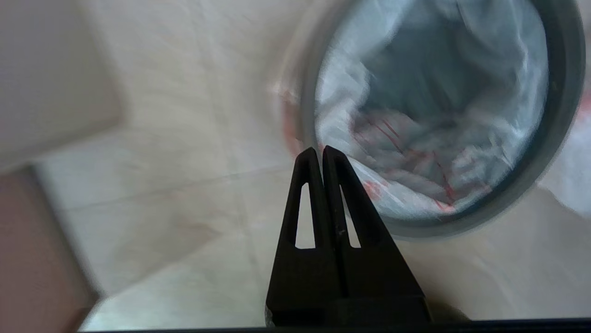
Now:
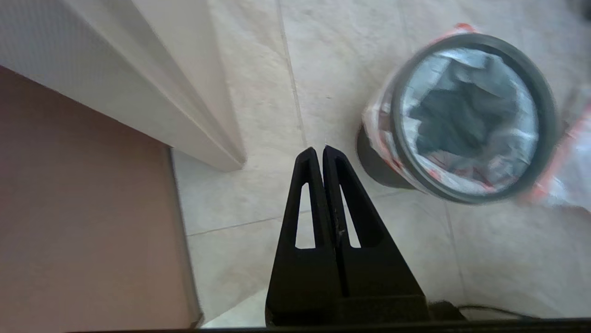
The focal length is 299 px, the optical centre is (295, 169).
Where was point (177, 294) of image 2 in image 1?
[46, 294]
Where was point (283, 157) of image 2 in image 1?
[183, 111]
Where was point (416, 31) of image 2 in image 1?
out of view
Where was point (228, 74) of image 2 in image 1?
out of view
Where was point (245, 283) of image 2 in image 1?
[147, 259]
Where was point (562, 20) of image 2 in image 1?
out of view
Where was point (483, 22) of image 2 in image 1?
out of view
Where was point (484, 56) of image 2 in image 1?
out of view
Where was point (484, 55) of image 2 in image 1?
out of view
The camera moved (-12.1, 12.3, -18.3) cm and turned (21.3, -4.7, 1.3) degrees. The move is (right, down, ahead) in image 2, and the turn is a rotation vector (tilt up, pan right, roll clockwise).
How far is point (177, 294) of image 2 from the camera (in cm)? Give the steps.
Match in image 1: (46, 294)
Lens distortion: small
Without the rotation = (46, 294) rotated by (-21.3, 4.7, -1.3) degrees = (31, 448)
Shift in y = 448 - 294 = 154 px
Pixels from centre = 448 - 169 = 279 px
Depth = (focal length * move down - pixels from centre * move ahead) / shift = (299 * 12.3 - 279 * (-18.3)) / 154 = (3677.7 - (-5105.7)) / 154 = 8783.4 / 154 = 57.0 cm
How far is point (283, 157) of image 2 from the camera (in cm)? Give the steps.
Match in image 1: (183, 111)
Lens distortion: small
Without the rotation = (183, 111) rotated by (-21.3, 4.7, -1.3) degrees = (210, 226)
Shift in x = 210 - 283 = -73 px
Pixels from centre = 210 - 295 = -85 px
Depth = (focal length * move right - pixels from centre * move ahead) / shift = (299 * (-12.1) - (-85) * (-18.3)) / (-73) = (-3617.9 - 1555.5) / (-73) = -5173.4 / (-73) = 70.9 cm
